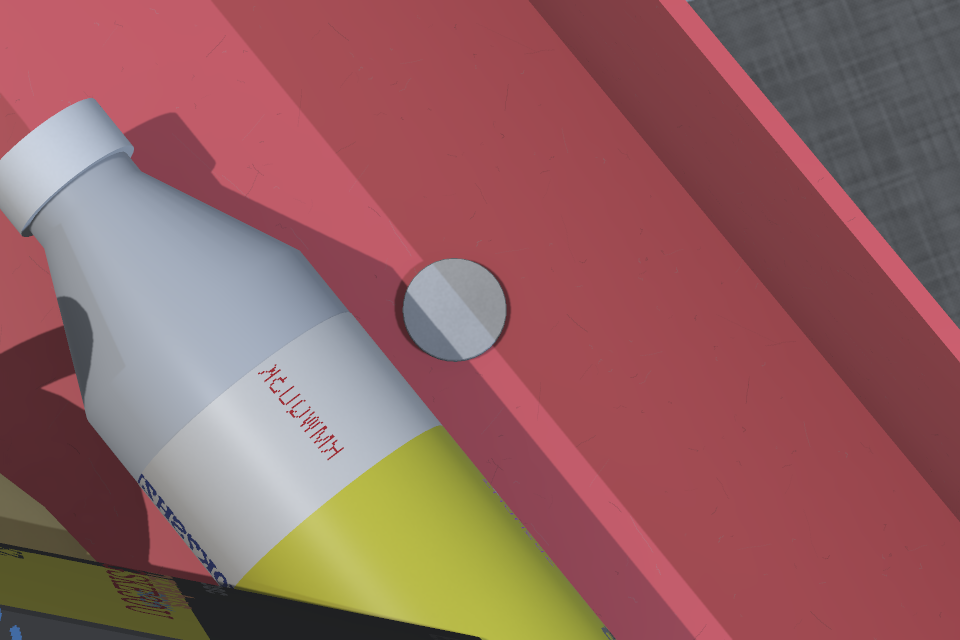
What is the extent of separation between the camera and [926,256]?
3.124 feet

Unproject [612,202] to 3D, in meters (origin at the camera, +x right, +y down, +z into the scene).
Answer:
(0.029, -0.025, 0.950)

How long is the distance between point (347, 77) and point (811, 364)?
11.9cm

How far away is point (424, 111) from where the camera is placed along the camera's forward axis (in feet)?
3.125

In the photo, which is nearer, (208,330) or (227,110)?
(208,330)

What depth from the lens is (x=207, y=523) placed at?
2.927ft

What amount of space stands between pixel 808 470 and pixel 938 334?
0.118 metres

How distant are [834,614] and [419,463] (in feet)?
0.346

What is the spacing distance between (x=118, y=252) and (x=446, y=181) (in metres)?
0.086

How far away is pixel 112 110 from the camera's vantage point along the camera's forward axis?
3.122 feet

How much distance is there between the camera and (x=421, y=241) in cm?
94.8

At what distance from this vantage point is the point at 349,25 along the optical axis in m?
0.955

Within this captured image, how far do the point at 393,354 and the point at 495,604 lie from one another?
3.26 inches

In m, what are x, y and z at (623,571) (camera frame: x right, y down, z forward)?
(0.031, 0.054, 0.937)

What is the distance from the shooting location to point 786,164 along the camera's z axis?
840 mm

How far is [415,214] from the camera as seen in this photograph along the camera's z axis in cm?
94.9

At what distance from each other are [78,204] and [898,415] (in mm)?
177

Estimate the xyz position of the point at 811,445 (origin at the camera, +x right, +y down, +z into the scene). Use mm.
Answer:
(71, 27, 942)

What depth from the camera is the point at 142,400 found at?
891mm
